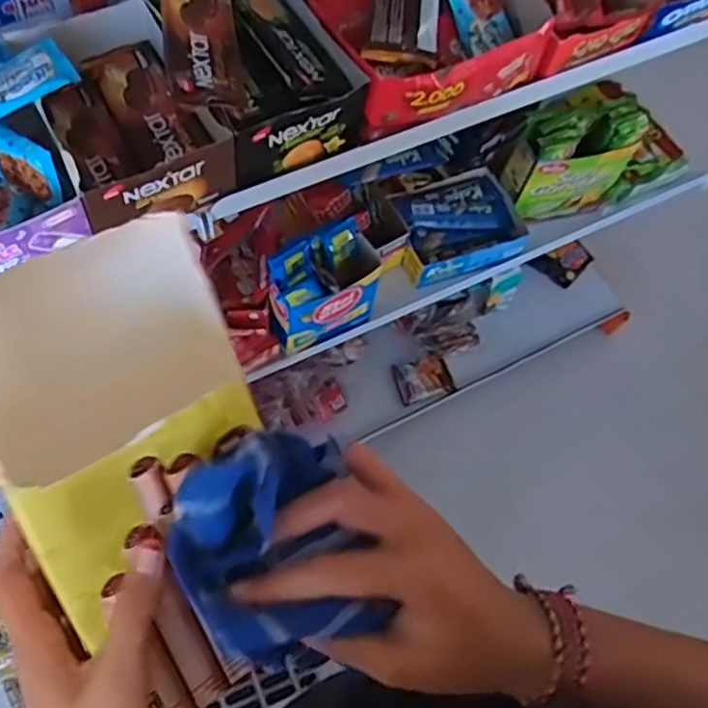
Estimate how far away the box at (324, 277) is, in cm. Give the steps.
Opposite edges: (270, 307), (380, 258)
Actual span ≈ 15.3 cm
Apparent span = √((380 - 270)² + (307 - 258)²) = 120 px
Focal length ≈ 700 px
Distance = focal length × actual span / apparent span = 700 × 15.3 / 120 = 89.2 cm
